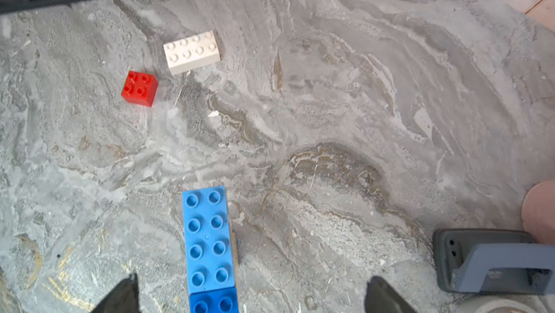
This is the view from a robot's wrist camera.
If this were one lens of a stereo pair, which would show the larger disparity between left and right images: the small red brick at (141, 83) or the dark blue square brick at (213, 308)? the dark blue square brick
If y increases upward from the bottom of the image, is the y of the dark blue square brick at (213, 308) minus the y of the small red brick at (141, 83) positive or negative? negative
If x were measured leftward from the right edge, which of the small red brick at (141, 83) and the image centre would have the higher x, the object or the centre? the object
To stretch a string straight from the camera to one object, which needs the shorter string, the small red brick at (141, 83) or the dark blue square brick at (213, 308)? the dark blue square brick
